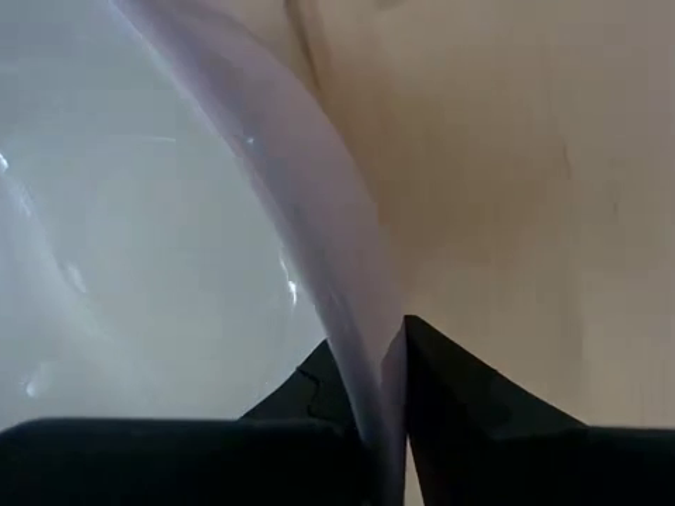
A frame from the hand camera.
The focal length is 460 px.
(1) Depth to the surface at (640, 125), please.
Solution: 15.2 centimeters.
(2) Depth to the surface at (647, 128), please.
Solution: 15.2 centimeters.
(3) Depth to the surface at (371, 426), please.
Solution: 6.7 centimeters.
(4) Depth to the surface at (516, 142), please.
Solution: 16.4 centimeters.
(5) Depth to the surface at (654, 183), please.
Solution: 15.5 centimeters.
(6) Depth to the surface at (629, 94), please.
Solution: 15.1 centimeters.
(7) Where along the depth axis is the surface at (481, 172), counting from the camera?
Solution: 16.9 centimeters.
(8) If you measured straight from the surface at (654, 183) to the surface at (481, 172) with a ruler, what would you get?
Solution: 5.7 centimeters.
